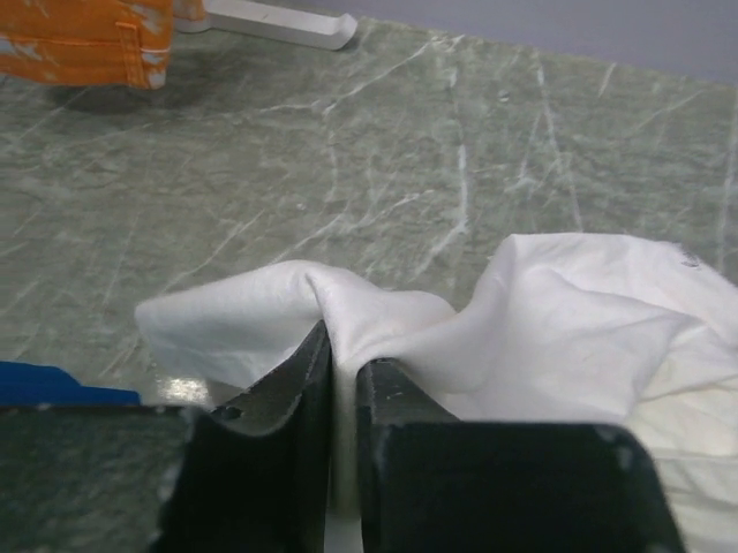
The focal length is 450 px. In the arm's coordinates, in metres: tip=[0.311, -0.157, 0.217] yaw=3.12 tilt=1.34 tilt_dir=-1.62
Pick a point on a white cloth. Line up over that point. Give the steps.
White cloth: at (582, 327)
Going straight down, the gripper lands at: (349, 333)
Error right in the image ≈ 0.177 m
Error up in the image ≈ 0.063 m
Image right, in the arm's axes = (cos(yaw), sin(yaw)) = (cos(3.12), sin(3.12)) = (-1.000, 0.022)
Image up, in the arm's axes = (-sin(yaw), cos(yaw)) = (-0.022, -1.000)
Move = error right × image right + error up × image up = 0.177 × (-1.000, 0.022) + 0.063 × (-0.022, -1.000) = (-0.178, -0.059) m
Target = tip + move = (0.311, -0.157) + (-0.178, -0.059) = (0.133, -0.216) m
Length of the move = √((-0.178)² + (-0.059)²) = 0.188 m
Lined up before the move (within 0.02 m)? 0.188 ≥ 0.02, so no
